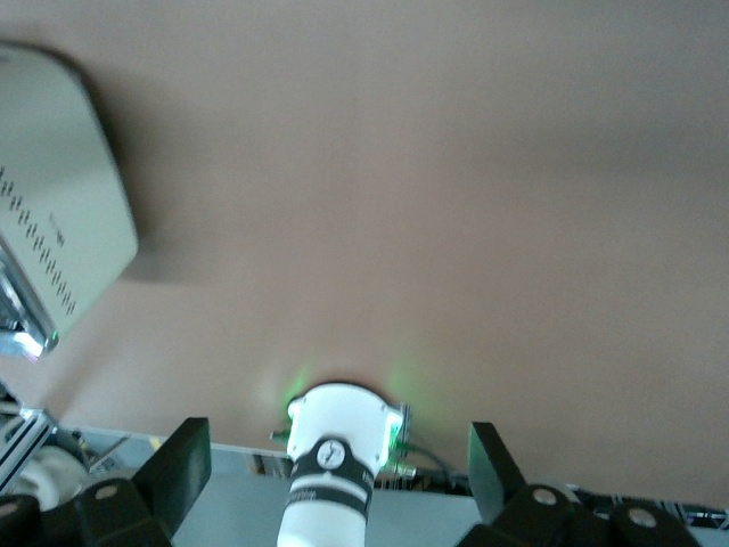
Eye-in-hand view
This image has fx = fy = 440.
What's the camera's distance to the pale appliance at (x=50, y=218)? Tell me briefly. It's about 395 mm away.
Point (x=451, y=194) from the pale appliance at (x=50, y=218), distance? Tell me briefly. It comes to 383 mm.
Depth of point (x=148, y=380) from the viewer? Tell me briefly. 752 mm from the camera.
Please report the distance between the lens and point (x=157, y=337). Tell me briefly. 677 mm or so.
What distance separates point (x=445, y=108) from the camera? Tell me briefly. 411 mm or so.
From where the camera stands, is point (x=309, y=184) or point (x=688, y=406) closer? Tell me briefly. Point (x=309, y=184) is nearer.
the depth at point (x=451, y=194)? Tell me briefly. Maybe 464 mm.
